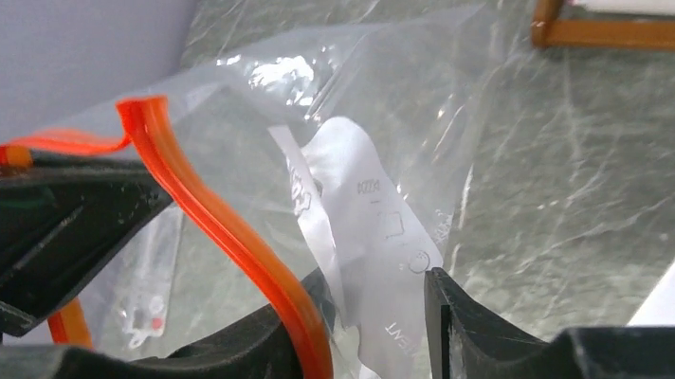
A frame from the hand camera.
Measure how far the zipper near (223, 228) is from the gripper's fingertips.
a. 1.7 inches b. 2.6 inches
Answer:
b
